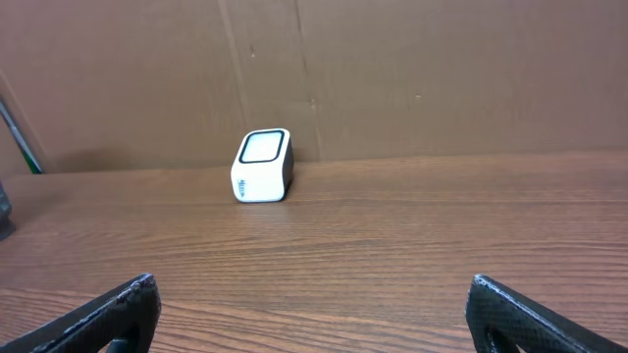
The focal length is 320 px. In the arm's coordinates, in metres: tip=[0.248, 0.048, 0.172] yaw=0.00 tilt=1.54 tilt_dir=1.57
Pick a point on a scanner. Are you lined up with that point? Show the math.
Scanner: at (262, 166)
Going straight down, the gripper lands: below the image
Offset right in the image ≈ -0.101 m
Offset up in the image ≈ 0.406 m
Image right, in the arm's axes = (cos(yaw), sin(yaw)) = (cos(0.00), sin(0.00)) = (1.000, 0.000)
Image up, in the arm's axes = (-sin(yaw), cos(yaw)) = (0.000, 1.000)
Move = offset right * image right + offset up * image up = -0.101 * (1.000, 0.000) + 0.406 * (0.000, 1.000) = (-0.101, 0.406) m
Goal = tip + move = (0.248, 0.048) + (-0.101, 0.406) = (0.147, 0.454) m
Length of the move = sqrt((-0.101)^2 + 0.406^2) = 0.418 m
Lined up (within 0.02 m)? 0.418 >= 0.02, so no
